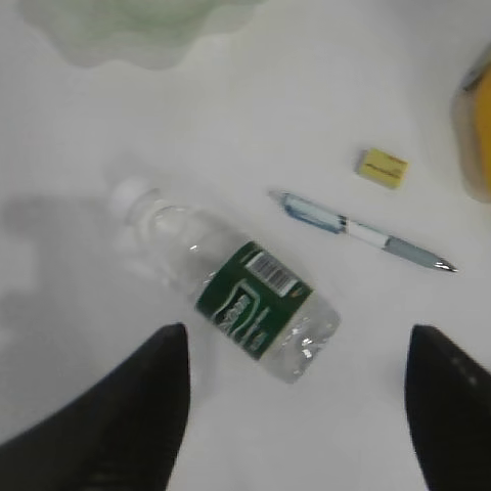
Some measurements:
side-to-side offset of the bottle at [234, 281] from fingertips
(Unit: m) Reply in plain English. For the bottle at [234, 281]: 0.035 meters left.
How far ahead of the fingertips is the bottle at [234, 281], measured along the gripper's pointing direction, in m? Reply in plain English. 0.175 meters ahead.
